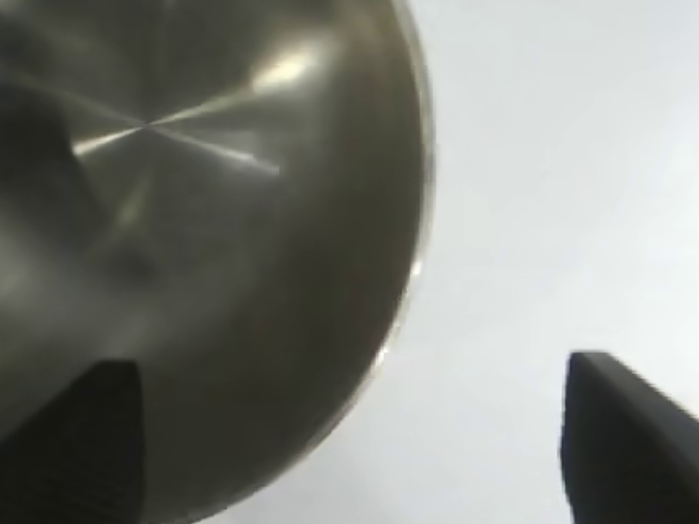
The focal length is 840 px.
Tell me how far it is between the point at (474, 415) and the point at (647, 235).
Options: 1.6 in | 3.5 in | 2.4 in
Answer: 3.5 in
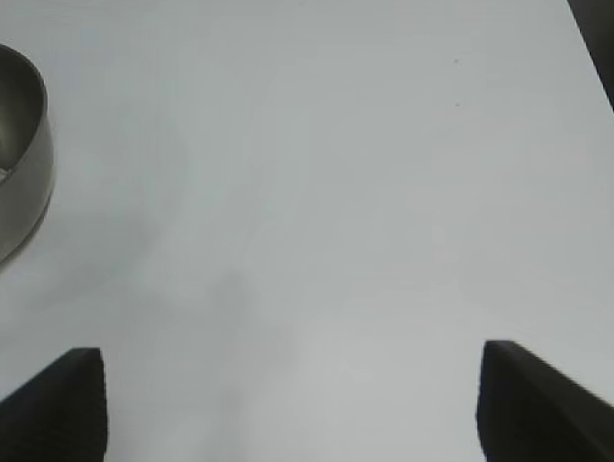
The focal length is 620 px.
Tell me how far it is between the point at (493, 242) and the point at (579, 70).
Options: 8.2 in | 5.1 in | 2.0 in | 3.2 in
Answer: 8.2 in
